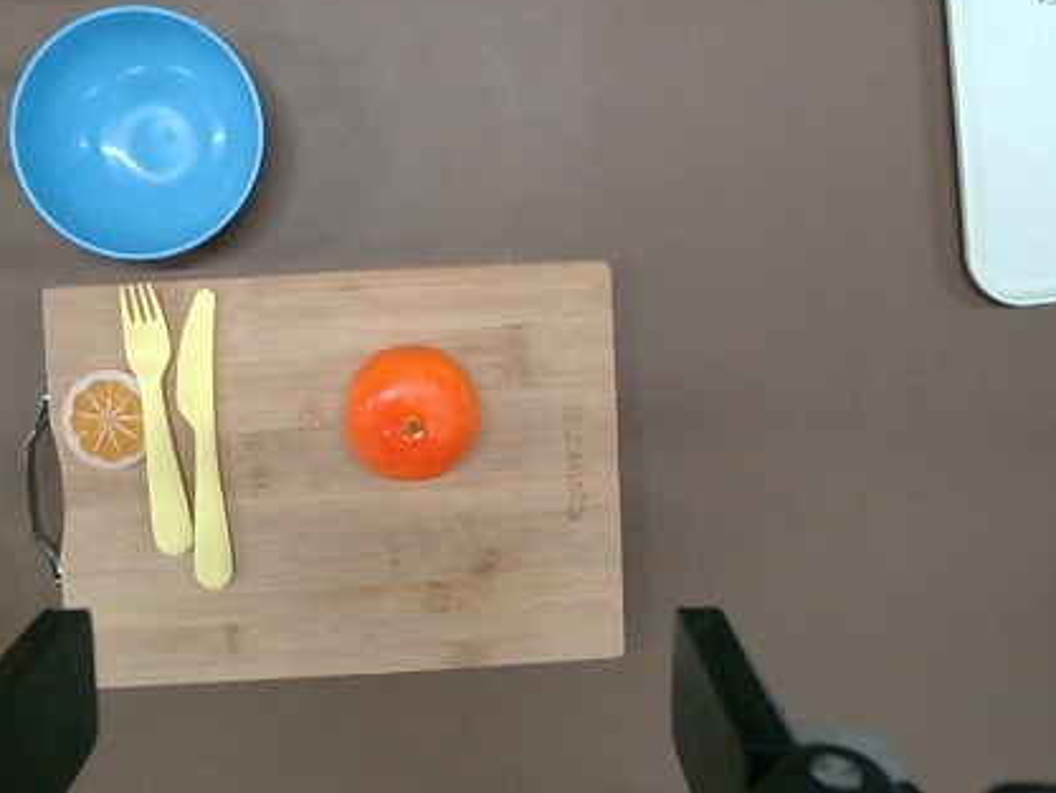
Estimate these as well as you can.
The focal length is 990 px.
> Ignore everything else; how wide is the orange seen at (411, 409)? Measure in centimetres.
7.1 cm.
